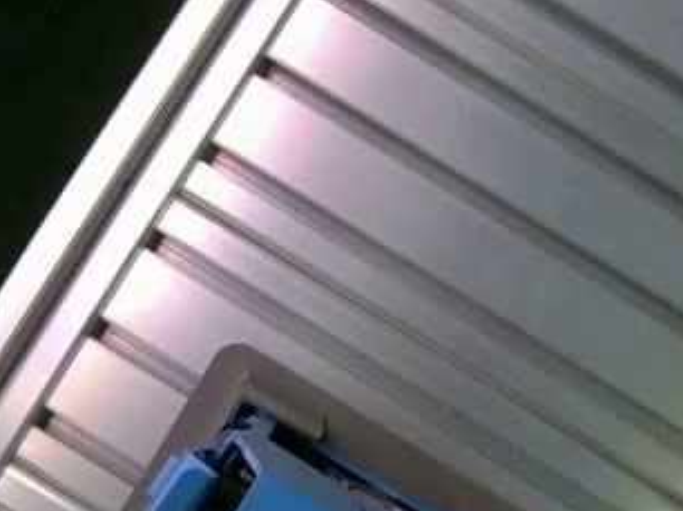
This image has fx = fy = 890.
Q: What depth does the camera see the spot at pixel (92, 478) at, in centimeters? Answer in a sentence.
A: The z-distance from the camera to the spot at pixel (92, 478) is 33 centimeters.
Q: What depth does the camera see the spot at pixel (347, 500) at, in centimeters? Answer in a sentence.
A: The z-distance from the camera to the spot at pixel (347, 500) is 21 centimeters.
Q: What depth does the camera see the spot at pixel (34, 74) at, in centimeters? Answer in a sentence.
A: The z-distance from the camera to the spot at pixel (34, 74) is 113 centimeters.
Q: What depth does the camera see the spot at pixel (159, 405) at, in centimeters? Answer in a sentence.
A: The z-distance from the camera to the spot at pixel (159, 405) is 33 centimeters.
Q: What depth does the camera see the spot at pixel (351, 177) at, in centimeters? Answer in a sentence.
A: The z-distance from the camera to the spot at pixel (351, 177) is 34 centimeters.
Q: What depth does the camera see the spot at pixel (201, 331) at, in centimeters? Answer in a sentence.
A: The z-distance from the camera to the spot at pixel (201, 331) is 34 centimeters.
